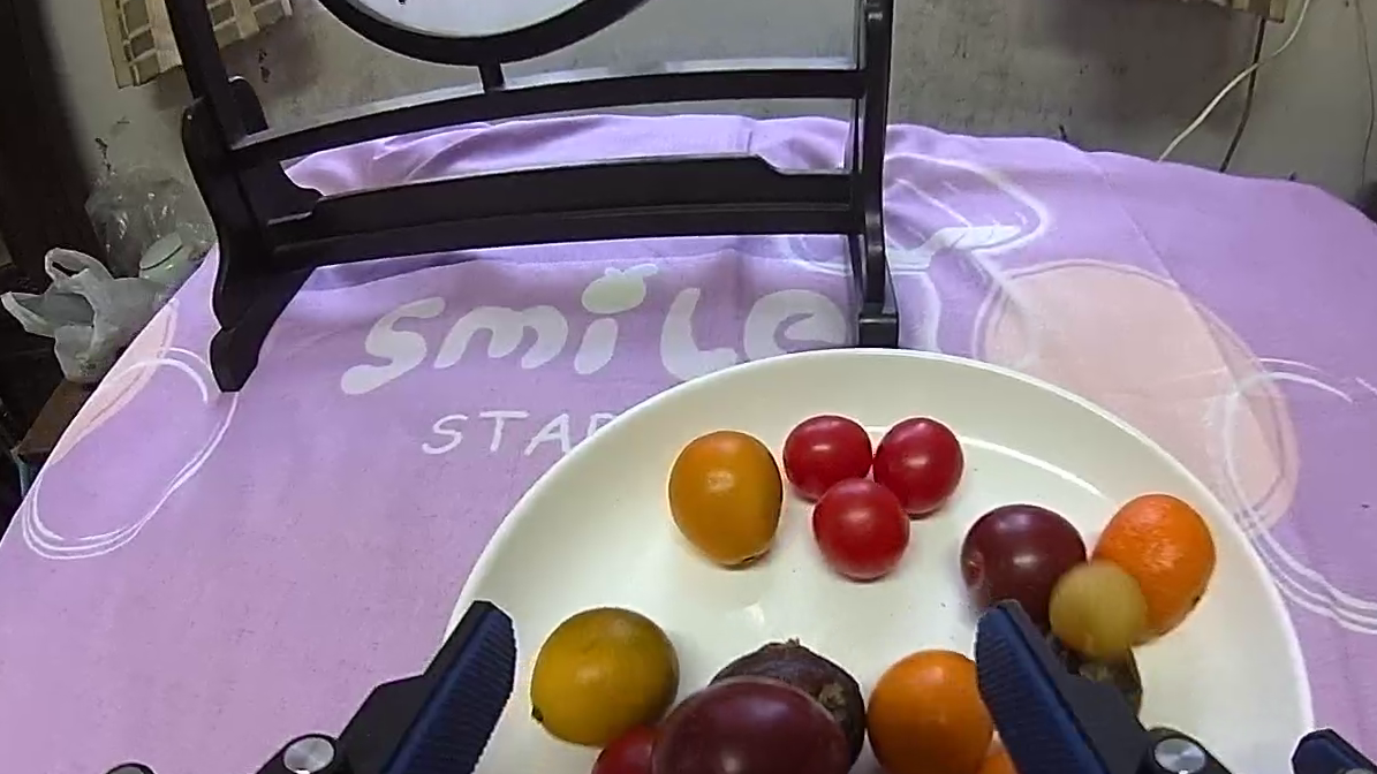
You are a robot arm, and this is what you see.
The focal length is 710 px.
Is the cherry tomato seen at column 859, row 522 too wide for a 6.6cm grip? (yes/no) no
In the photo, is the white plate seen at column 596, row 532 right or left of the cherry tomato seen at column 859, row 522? left
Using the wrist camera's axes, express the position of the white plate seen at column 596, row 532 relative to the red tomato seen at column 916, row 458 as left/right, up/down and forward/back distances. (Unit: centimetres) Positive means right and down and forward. -10.6, 2.4, -0.4
